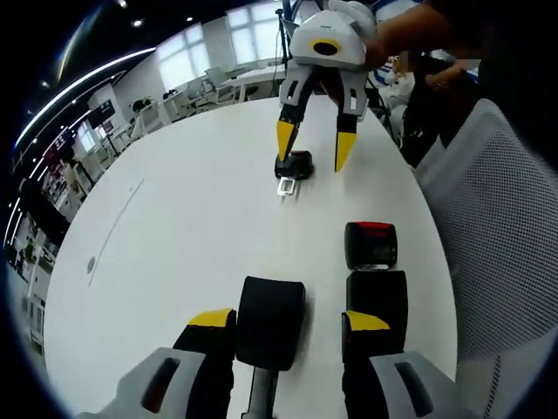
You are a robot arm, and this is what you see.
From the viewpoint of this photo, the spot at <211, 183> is 27.5 centimetres away.
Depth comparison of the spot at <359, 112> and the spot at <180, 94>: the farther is the spot at <180, 94>.
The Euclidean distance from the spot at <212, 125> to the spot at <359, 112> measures 42.9 centimetres.
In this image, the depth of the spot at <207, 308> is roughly 16.2 centimetres.
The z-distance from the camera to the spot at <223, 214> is 23.3 centimetres.
